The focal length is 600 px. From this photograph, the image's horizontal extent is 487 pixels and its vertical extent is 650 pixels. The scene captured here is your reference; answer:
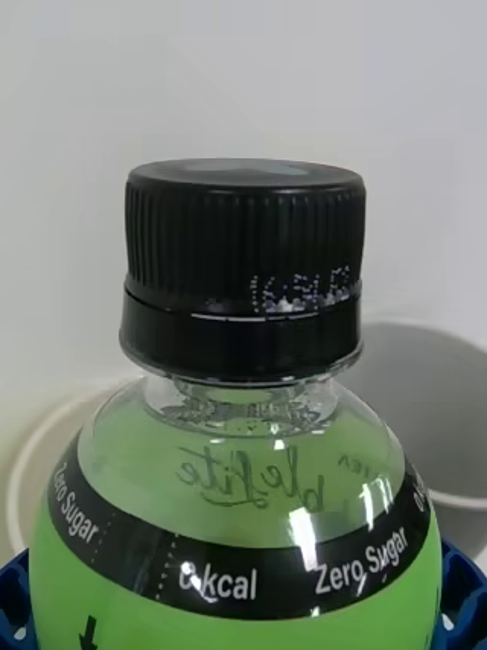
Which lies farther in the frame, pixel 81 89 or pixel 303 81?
pixel 303 81

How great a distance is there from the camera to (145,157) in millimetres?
336

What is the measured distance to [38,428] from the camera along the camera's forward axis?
1.297 feet

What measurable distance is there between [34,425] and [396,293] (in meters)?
0.320

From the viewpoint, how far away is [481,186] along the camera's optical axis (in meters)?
0.511

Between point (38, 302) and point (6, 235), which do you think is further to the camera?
point (38, 302)

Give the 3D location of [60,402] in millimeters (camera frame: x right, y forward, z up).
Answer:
(-122, 397, -52)

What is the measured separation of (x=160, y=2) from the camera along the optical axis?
30.3 centimetres

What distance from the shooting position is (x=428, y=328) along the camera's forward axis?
54.0 centimetres

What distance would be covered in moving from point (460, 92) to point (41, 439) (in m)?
0.382

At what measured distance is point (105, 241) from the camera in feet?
1.145

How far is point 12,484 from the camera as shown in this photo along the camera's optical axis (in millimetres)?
349

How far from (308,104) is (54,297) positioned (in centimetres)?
19.6

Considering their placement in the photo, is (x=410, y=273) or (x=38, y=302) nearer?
(x=38, y=302)

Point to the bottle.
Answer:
[242, 603]

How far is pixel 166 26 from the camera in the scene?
310mm

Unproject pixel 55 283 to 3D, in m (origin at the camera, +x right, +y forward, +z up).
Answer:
(-0.109, 0.347, 0.024)

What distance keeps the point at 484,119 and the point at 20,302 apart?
370 mm
